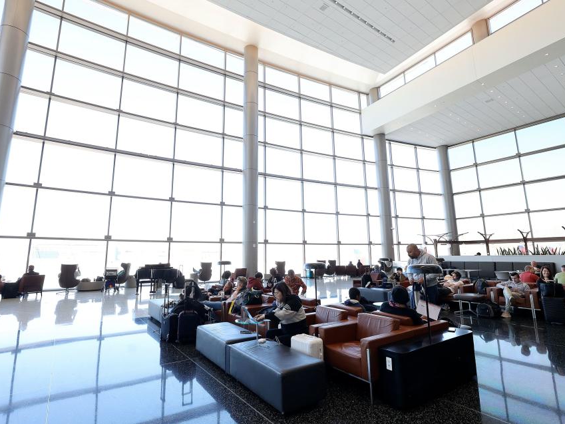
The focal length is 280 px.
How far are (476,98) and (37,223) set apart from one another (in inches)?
750

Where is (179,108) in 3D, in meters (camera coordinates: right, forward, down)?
(-4.69, 12.77, -4.71)

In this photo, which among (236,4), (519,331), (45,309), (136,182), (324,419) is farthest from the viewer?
(136,182)

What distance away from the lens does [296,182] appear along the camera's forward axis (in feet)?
48.8

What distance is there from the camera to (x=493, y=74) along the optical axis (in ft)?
37.5

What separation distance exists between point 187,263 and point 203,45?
10508mm

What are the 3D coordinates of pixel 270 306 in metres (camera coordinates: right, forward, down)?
(-0.20, 4.64, 1.54)

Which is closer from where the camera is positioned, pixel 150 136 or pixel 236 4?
pixel 236 4

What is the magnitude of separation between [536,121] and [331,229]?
1281cm

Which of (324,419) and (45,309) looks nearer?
(324,419)

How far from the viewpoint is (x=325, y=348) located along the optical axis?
321 centimetres

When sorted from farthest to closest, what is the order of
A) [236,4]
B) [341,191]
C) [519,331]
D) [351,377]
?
1. [341,191]
2. [236,4]
3. [519,331]
4. [351,377]

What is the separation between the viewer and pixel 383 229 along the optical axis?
1666 cm

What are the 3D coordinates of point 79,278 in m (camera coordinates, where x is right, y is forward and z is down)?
(-6.89, 9.43, 2.26)

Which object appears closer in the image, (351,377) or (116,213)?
(351,377)

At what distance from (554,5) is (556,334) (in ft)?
35.6

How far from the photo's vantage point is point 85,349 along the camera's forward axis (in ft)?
12.9

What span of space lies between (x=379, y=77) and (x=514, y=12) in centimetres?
657

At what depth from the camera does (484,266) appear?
11779 mm

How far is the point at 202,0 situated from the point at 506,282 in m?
14.1

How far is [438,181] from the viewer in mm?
19624

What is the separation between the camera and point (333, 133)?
1676cm

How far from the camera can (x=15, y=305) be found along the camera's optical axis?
23.0 feet
